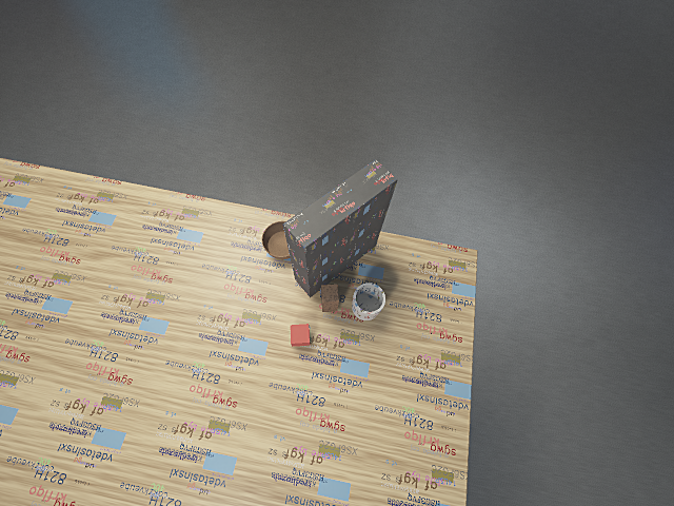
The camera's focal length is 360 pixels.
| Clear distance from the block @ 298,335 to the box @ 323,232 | 5.8 cm |
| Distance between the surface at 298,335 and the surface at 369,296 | 15.9 cm |
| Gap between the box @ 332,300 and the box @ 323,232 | 1.2 cm |
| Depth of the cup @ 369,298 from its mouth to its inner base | 5.3 cm |
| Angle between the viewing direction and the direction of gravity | 23 degrees |
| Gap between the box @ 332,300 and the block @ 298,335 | 3.9 cm |
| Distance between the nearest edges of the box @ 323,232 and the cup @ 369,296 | 5.5 cm |
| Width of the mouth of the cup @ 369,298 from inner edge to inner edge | 5.0 cm |
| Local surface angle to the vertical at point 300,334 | 90 degrees |
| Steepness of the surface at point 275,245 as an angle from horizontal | 0 degrees |
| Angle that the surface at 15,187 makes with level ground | 0 degrees |
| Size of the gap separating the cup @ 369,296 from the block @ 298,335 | 8.9 cm |
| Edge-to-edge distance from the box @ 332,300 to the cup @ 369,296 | 2.7 cm |
